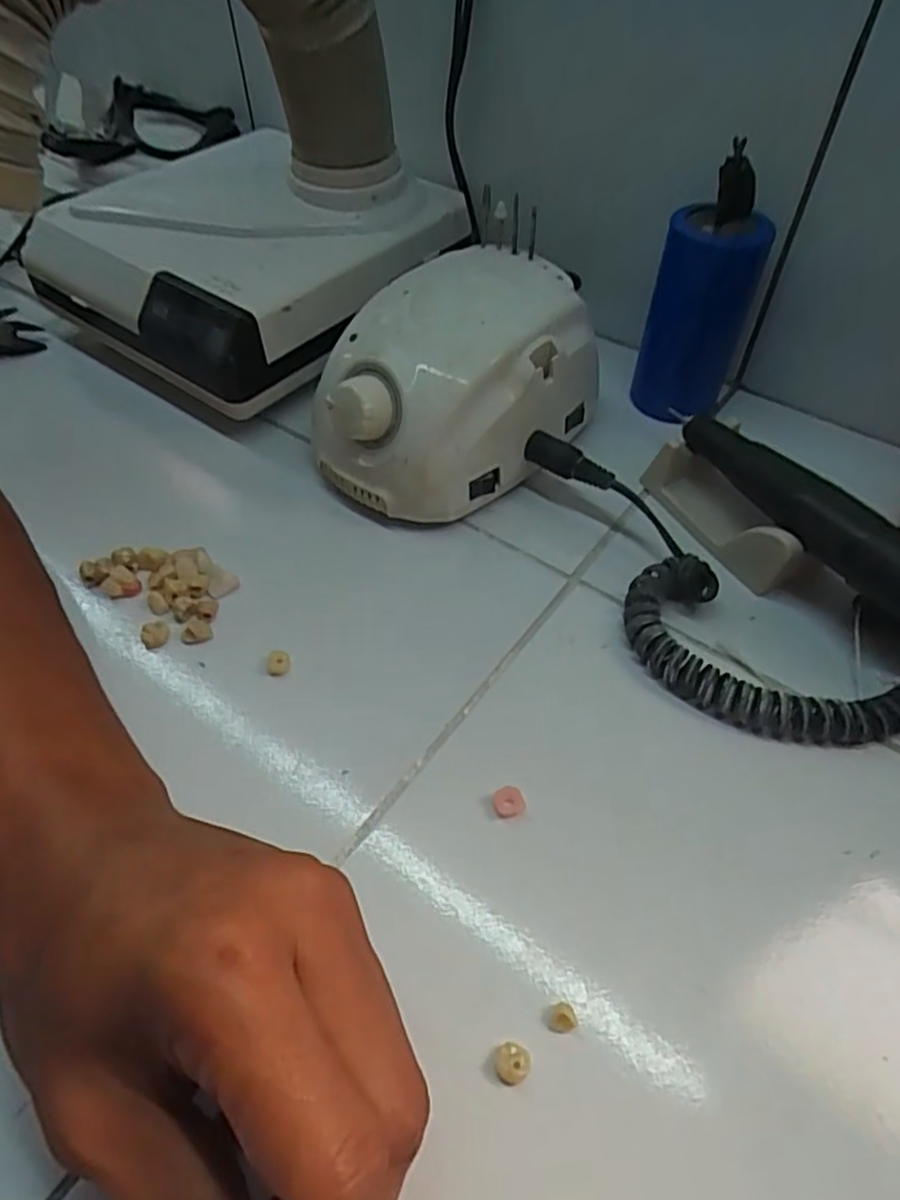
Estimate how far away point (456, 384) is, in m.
0.304
